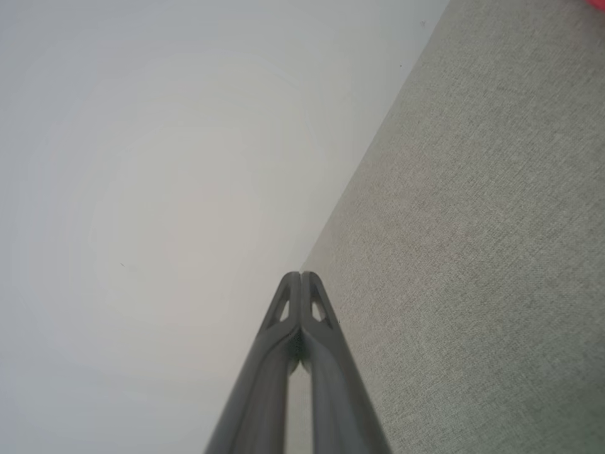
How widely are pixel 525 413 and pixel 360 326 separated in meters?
0.133

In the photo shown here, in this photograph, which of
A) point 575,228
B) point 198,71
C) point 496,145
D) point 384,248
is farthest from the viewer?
point 198,71

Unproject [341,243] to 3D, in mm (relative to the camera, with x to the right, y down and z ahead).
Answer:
(44, 18, 351)

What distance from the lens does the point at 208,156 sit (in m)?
0.576

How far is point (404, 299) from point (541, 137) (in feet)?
0.399

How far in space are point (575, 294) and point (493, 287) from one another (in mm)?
37

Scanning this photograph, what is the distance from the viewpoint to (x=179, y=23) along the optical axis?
1.608 feet

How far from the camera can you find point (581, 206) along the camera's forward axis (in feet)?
0.443

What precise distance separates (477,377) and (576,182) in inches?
4.04

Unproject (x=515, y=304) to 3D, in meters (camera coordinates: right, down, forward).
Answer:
(0.102, 0.037, 0.147)

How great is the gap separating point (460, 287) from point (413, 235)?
0.062 meters

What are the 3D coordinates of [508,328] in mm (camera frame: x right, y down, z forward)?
(99, 48, 145)

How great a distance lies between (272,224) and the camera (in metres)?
0.659

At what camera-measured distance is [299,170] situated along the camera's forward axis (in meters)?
0.626

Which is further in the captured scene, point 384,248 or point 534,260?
point 384,248

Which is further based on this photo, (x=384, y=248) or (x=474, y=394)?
(x=384, y=248)

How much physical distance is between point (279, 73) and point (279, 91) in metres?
0.028

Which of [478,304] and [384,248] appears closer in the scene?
[478,304]

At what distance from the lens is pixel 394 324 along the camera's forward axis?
0.705ft

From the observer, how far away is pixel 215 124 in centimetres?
56.2

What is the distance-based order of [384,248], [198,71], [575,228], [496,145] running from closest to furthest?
[575,228] < [496,145] < [384,248] < [198,71]

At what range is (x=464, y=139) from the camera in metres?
0.218

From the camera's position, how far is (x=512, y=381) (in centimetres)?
13.6
